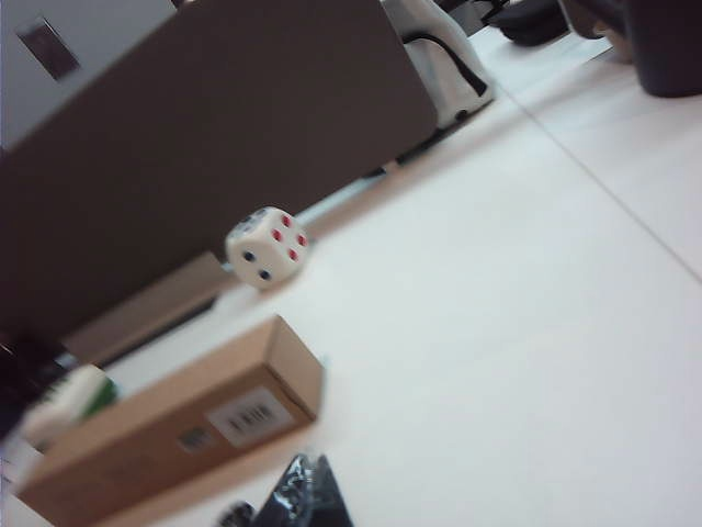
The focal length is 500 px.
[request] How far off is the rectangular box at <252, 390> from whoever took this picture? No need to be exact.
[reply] 0.38m
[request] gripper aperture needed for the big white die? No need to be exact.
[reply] 0.11m
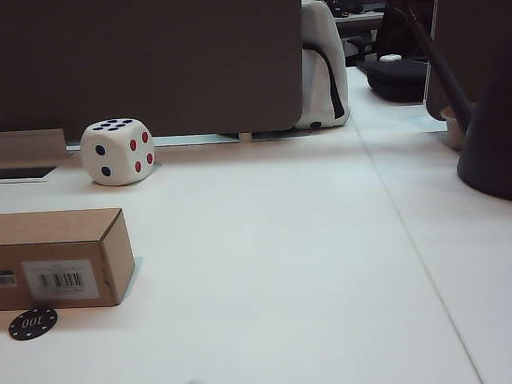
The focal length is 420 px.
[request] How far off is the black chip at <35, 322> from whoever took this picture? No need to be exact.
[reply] 0.36m
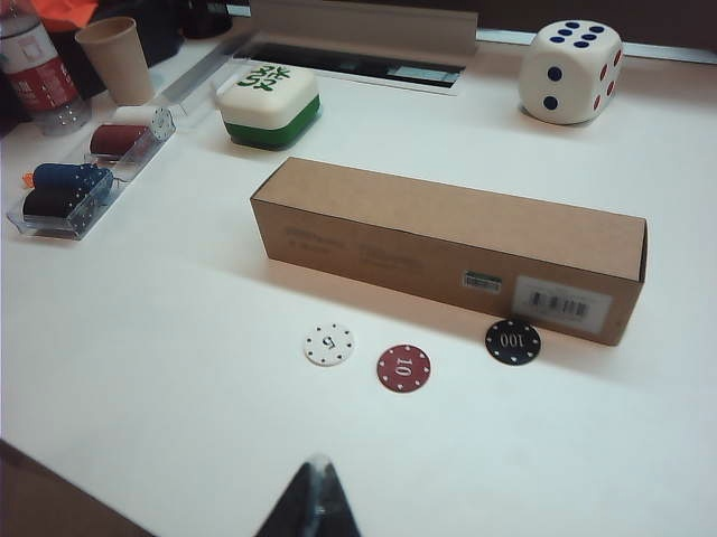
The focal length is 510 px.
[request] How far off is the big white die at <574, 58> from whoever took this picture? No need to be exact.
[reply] 0.51m
